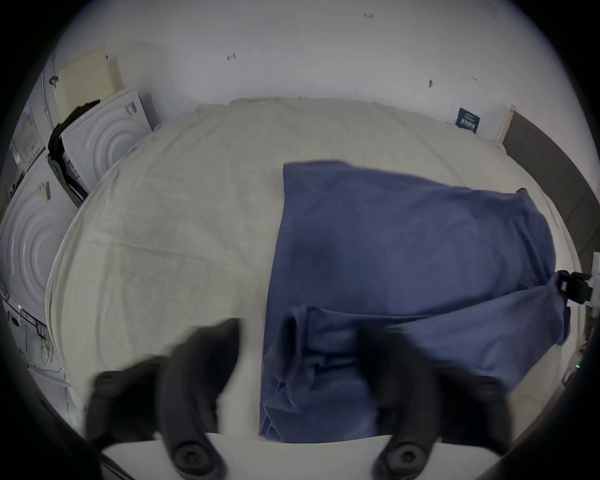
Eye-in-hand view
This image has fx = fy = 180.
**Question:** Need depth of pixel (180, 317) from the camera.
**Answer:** approx. 13.5 centimetres

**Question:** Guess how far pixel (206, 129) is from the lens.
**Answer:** approx. 40.6 centimetres

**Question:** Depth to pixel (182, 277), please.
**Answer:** approx. 15.8 centimetres

